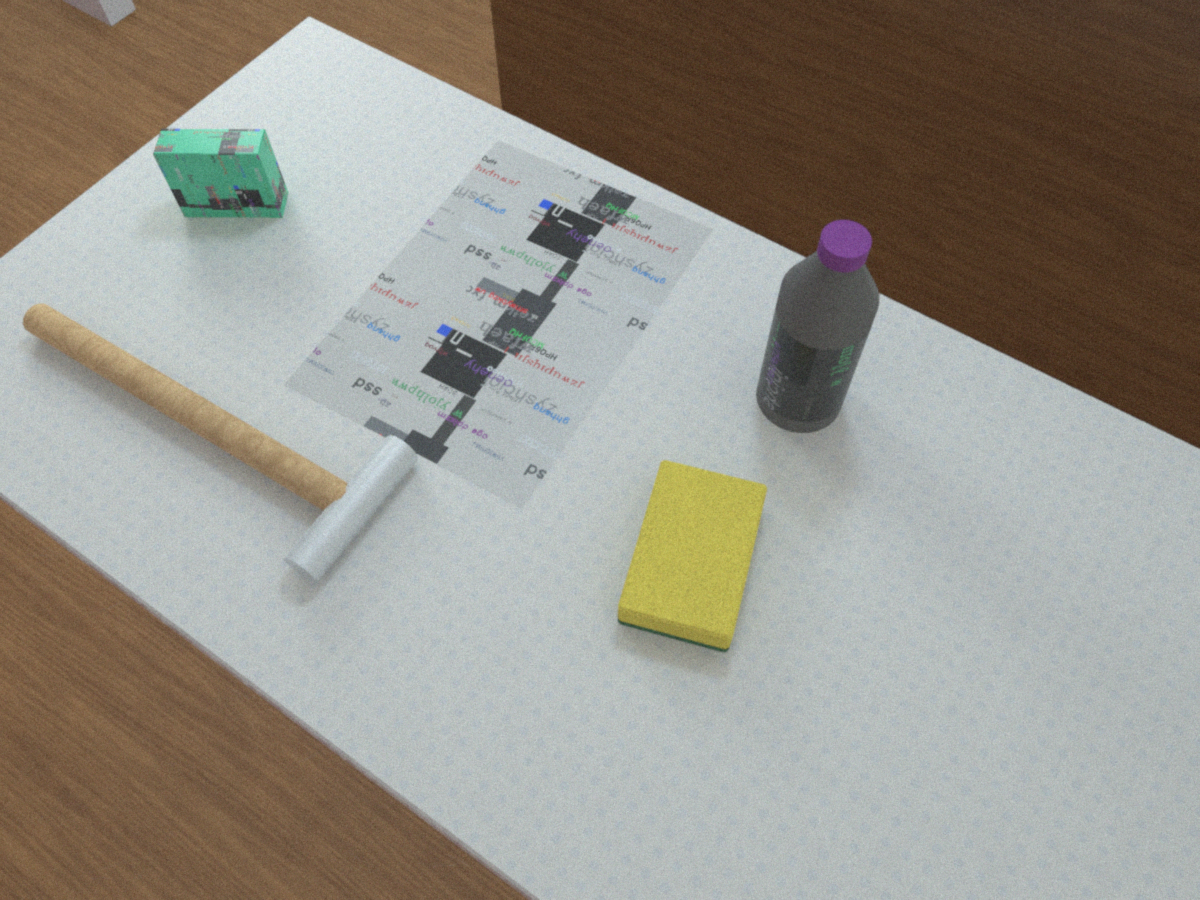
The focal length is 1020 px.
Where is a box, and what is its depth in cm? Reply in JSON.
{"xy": [222, 172], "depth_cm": 80.1}
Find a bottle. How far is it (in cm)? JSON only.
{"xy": [818, 331], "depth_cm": 63.6}
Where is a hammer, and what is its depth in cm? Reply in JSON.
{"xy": [243, 442], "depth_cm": 70.6}
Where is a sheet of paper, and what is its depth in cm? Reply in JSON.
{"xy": [502, 319], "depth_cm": 79.0}
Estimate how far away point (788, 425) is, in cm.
73.2
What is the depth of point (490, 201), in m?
0.853
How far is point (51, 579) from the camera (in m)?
1.485
